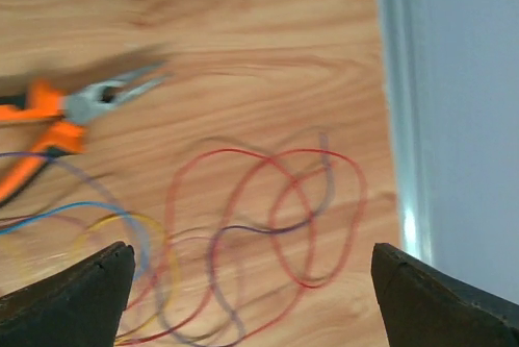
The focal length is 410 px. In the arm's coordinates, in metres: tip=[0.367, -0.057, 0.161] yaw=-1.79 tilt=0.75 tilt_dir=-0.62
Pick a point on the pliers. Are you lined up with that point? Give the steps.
Pliers: at (73, 112)
Going straight down, the gripper lands at: (173, 190)
Offset right in the image ≈ -0.060 m
Offset up in the image ≈ 0.052 m
Image right, in the arm's axes = (cos(yaw), sin(yaw)) = (cos(-1.79), sin(-1.79)) = (-0.217, -0.976)
Image up, in the arm's axes = (-sin(yaw), cos(yaw)) = (0.976, -0.217)
Move = offset right * image right + offset up * image up = -0.060 * (-0.217, -0.976) + 0.052 * (0.976, -0.217) = (0.064, 0.047) m
New position = tip + move = (0.367, -0.057) + (0.064, 0.047) = (0.431, -0.010) m
Length of the move = sqrt(0.064^2 + 0.047^2) = 0.079 m
Lined up (within 0.02 m)? 0.079 >= 0.02, so no
